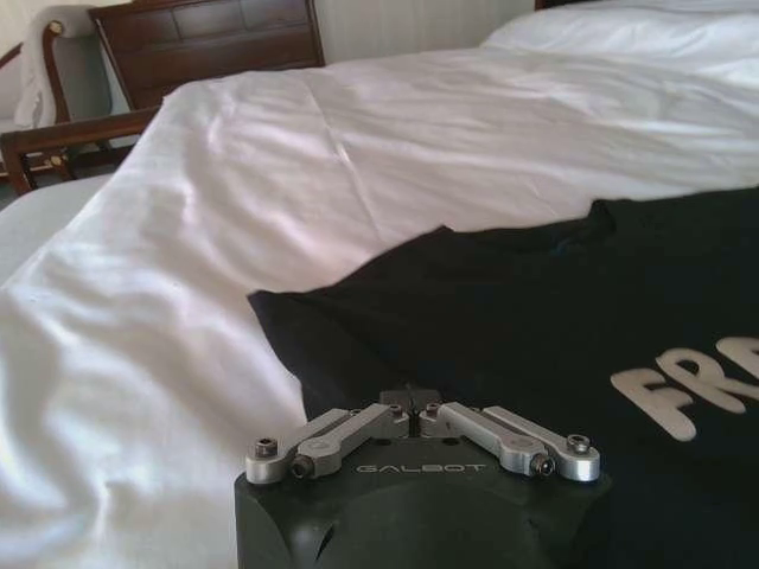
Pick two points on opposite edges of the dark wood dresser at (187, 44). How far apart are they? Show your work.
True size ~ 114.3 cm
Edges: (110, 60), (315, 19)
Size in the image = sqrt((315 - 110)**2 + (60 - 19)**2) = 209 px
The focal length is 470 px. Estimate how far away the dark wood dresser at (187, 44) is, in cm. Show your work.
Depth = focal length * true size / size in the image = 470 * 114.3 / 209 = 257.0 cm
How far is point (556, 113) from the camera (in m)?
0.709
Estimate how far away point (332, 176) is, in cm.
56.6
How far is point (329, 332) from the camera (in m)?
0.304
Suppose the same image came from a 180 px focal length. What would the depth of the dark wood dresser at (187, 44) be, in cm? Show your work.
Depth = focal length * true size / size in the image = 180 * 114.3 / 209 = 98.4 cm
